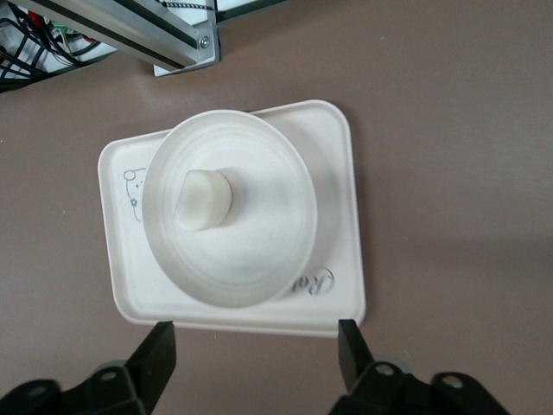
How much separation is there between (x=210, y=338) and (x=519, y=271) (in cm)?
31.1

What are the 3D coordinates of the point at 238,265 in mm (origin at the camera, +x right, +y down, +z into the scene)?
(-42, 61, 357)

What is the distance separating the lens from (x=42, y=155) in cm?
45.6

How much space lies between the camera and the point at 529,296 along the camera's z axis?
263 millimetres

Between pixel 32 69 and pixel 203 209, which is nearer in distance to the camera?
pixel 203 209

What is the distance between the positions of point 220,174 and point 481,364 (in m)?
0.30

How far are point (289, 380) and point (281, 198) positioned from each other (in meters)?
0.19

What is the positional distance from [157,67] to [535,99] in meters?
0.36

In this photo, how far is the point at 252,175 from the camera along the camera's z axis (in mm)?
340

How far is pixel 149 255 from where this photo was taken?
15.89 inches

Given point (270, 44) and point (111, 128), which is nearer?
point (270, 44)

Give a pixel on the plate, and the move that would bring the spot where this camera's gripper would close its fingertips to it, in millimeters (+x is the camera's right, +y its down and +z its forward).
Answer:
[276, 251], offset (9, -17, 174)

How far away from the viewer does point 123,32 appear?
0.897 feet

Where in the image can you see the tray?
(341, 173)

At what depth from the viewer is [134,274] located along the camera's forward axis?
1.360ft

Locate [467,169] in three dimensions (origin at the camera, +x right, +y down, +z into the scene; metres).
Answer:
(0.155, -0.032, 0.272)

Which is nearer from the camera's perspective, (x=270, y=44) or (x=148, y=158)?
(x=270, y=44)

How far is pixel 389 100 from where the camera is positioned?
28.9 centimetres

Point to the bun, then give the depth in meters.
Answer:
(205, 200), 0.315 meters

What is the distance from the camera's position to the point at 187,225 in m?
0.31
